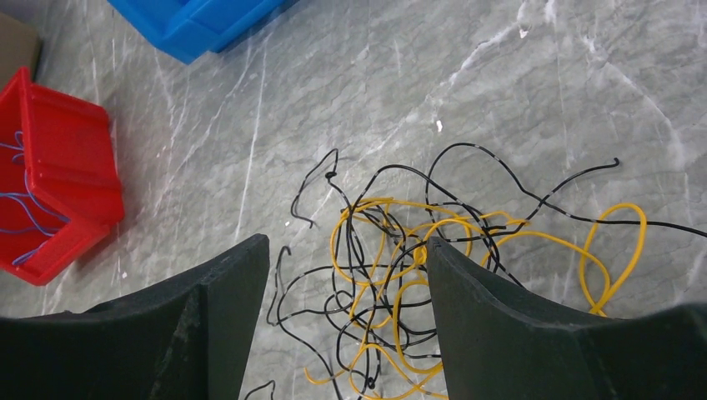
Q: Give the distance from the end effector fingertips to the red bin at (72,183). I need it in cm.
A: 31.2 cm in a straight line.
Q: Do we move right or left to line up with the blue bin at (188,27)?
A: Left, I think.
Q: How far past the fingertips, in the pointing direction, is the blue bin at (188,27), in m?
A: Looks like 0.203 m.
